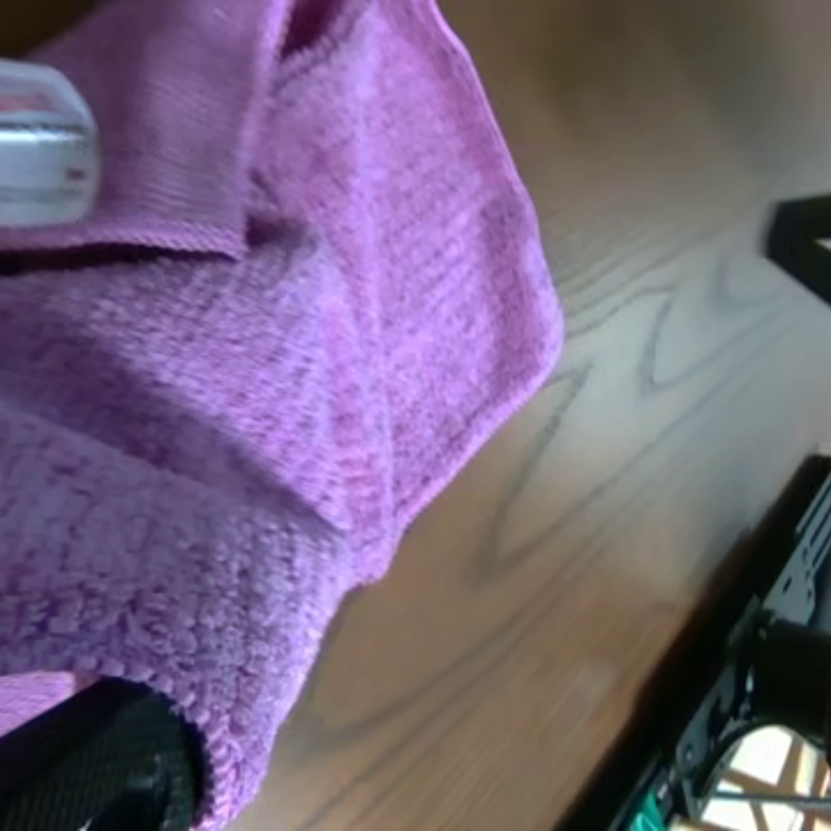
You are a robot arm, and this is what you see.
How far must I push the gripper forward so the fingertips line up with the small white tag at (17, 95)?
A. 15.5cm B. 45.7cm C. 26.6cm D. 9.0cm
D.
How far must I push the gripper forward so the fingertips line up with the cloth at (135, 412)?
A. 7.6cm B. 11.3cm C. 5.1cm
C.
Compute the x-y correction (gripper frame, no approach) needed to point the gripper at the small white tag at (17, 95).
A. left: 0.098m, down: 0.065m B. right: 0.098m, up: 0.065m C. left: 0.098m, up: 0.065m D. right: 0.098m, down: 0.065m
C.
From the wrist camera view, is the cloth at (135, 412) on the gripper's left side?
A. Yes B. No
A.
